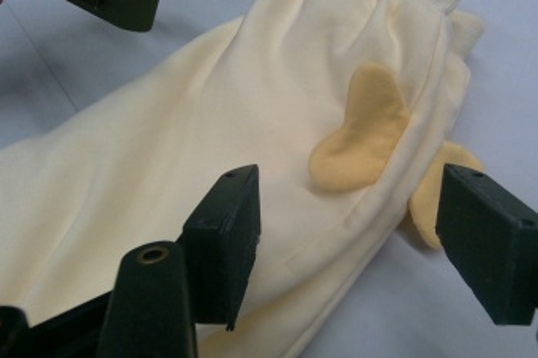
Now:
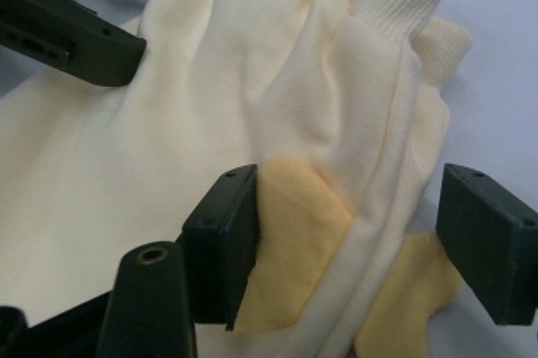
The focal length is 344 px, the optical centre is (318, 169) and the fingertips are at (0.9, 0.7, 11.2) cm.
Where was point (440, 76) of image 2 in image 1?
[463, 49]
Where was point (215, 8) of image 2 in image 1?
[306, 0]
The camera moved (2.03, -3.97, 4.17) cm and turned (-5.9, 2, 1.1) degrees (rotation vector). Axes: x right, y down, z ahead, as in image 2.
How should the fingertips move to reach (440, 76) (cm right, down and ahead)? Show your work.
Match in image 1: (463, 49)
Lens distortion: small
Corrected for the turn = (463, 49) rotated by (5.9, -2, -1.1) degrees = (452, 7)
Shift in y = 7 - 76 = -69 px
Pixels from centre = 7 - 169 = -162 px
Depth = (focal length * move down - pixels from centre * move ahead) / shift = (344 * (-3.97) - (-162) * 4.17) / (-69) = (-1365.68 - (-675.54)) / (-69) = -690.14 / (-69) = 10.0 cm
Right of the camera = (x - centre x) * depth / focal length = (440 - 318) * 10.0 / 344 = 3.5 cm
Down from the camera = (y - centre y) * depth / focal length = (76 - 169) * 10.0 / 344 = -2.7 cm
Offset = (right, down, depth) - fingertips = (3.5, -2.7, 10.0) - (0.9, 0.7, 11.2) = (2.6, -3.4, -1.2) cm
Between the fingers? no
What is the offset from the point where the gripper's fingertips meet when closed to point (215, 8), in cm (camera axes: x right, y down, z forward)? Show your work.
Match in image 1: (306, 0)
Lens distortion: small
Corrected for the turn = (306, 0) rotated by (5.9, -2, -1.1) degrees = (289, -47)
Shift in x = 289 - 215 = 74 px
Pixels from centre = 289 - 318 = -29 px
Depth = (focal length * move right - pixels from centre * move ahead) / shift = (344 * 2.03 - (-29) * 4.17) / 74 = (698.32 - (-120.93)) / 74 = 819.25 / 74 = 11.1 cm
Right of the camera = (x - centre x) * depth / focal length = (215 - 318) * 11.1 / 344 = -3.3 cm
Down from the camera = (y - centre y) * depth / focal length = (8 - 169) * 11.1 / 344 = -5.2 cm
Offset = (right, down, depth) - fingertips = (-3.3, -5.2, 11.1) - (0.9, 0.7, 11.2) = (-4.2, -5.9, -0.1) cm
Between the fingers? no
